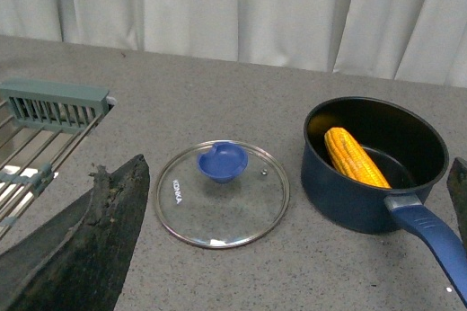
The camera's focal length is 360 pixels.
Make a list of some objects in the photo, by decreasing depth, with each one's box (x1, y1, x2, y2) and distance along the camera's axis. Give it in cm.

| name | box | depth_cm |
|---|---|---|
| dark blue pot | [301, 97, 449, 234] | 47.9 |
| yellow corn cob | [324, 127, 391, 189] | 43.8 |
| glass pot lid | [154, 140, 289, 249] | 42.7 |

